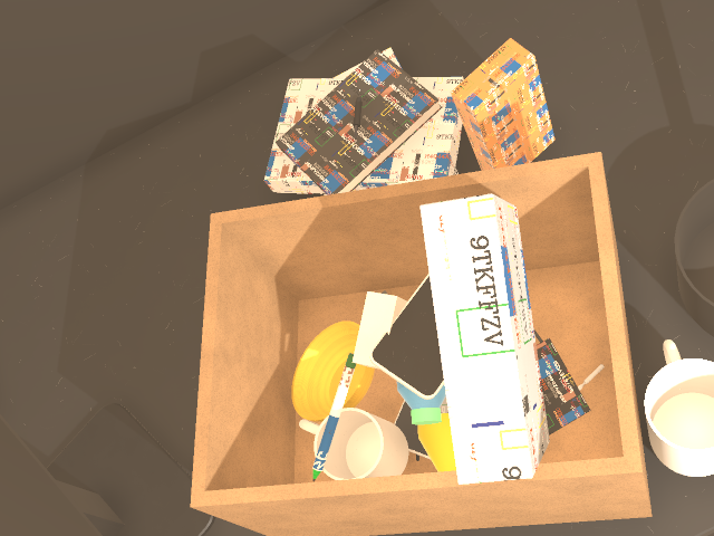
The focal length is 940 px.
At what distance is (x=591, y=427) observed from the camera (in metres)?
0.990

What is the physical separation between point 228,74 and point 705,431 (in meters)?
0.784

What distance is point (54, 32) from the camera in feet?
3.807

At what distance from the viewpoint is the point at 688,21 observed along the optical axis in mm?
1152

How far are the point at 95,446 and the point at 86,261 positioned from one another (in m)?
0.265

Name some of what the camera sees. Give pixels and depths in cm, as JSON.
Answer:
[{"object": "book", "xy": [378, 130], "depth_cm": 114.7}, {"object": "mug", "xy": [362, 446], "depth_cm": 104.5}, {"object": "bowl", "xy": [327, 372], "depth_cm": 106.9}, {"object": "box", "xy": [504, 108], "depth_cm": 102.5}]

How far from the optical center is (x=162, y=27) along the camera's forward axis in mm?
1212

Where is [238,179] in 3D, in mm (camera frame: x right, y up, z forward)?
(-159, 119, 1271)

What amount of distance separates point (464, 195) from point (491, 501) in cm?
29.3

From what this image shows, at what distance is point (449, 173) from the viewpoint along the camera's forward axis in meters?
1.127

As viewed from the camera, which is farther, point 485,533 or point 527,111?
point 527,111

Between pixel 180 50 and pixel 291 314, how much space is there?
394 millimetres

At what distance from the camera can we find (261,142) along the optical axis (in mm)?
1284

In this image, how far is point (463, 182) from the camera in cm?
90.6

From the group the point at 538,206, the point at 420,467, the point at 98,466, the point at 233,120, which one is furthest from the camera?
the point at 233,120

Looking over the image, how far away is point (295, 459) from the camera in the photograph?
1.082m

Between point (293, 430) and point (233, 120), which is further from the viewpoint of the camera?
point (233, 120)

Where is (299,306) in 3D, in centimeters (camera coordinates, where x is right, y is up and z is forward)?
(-7.0, -4.7, 116.0)
